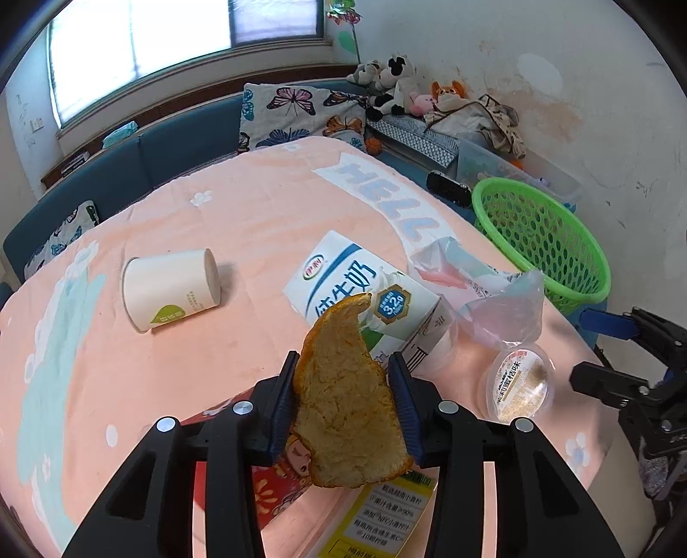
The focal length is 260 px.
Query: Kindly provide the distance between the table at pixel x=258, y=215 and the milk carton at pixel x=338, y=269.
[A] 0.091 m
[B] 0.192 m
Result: [B] 0.192 m
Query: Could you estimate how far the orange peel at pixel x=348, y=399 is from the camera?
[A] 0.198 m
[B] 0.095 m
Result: [B] 0.095 m
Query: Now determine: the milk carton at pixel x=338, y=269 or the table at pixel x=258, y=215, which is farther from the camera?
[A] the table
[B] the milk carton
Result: [A] the table
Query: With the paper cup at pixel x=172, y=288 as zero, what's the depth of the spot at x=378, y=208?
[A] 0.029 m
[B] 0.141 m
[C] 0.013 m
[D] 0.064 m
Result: [B] 0.141 m
